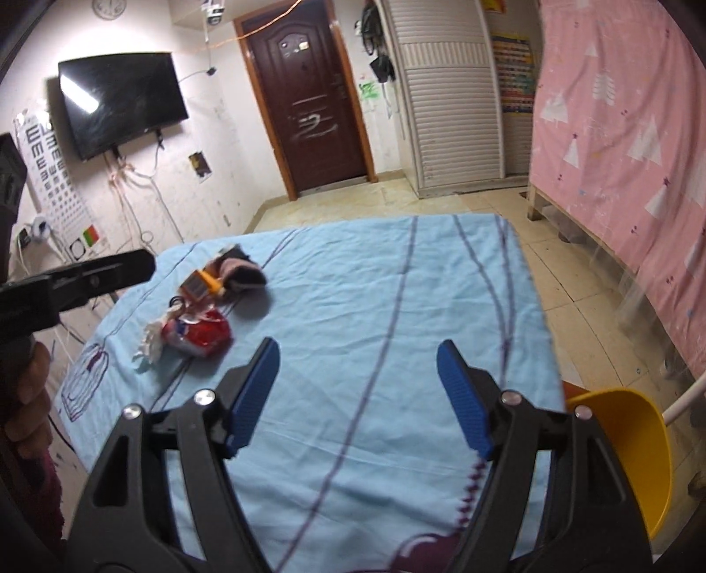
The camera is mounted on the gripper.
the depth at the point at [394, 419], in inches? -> ~5.6 inches
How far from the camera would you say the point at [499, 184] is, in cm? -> ~192.3 centimeters
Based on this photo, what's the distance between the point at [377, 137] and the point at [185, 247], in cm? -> ~231.3 centimeters
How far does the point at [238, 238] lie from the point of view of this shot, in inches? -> ~15.0 inches
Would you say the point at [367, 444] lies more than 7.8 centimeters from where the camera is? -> yep
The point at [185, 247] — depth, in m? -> ~0.418 meters
